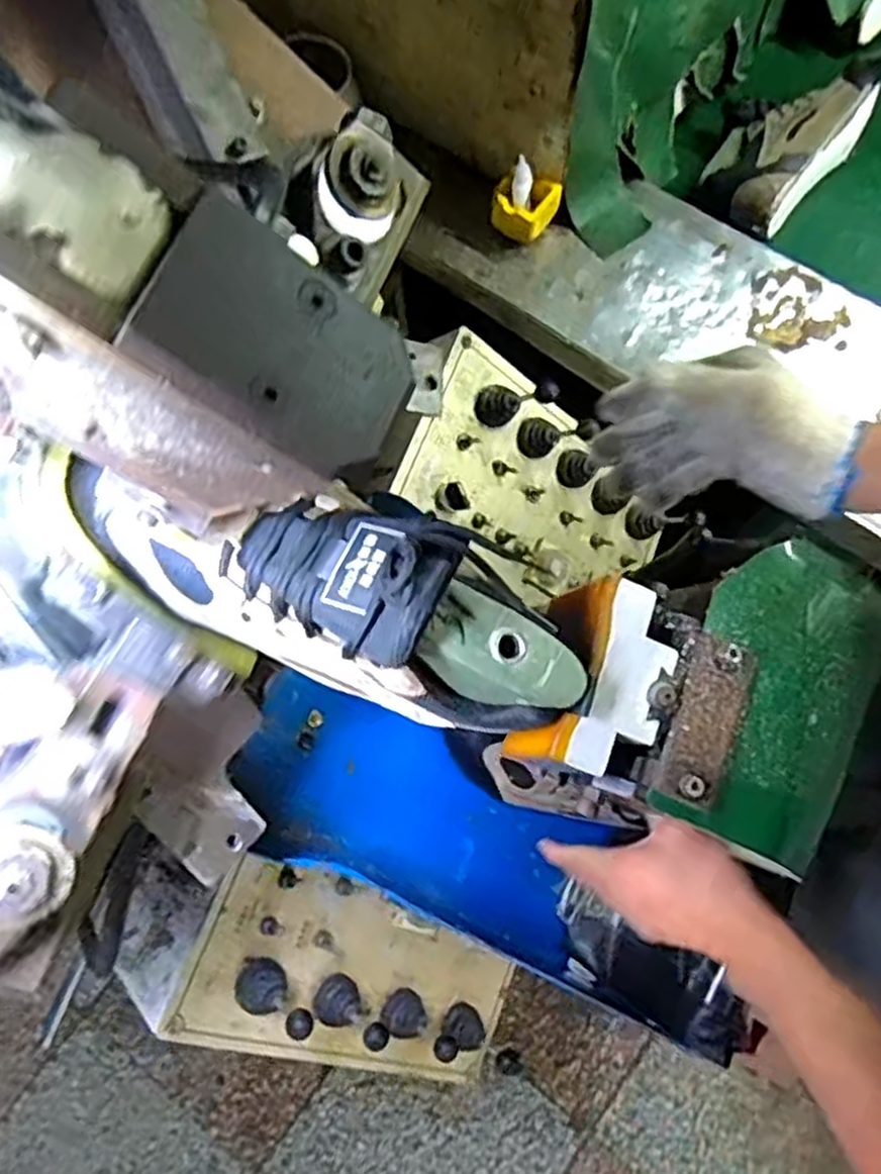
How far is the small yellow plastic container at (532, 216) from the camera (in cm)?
88.6
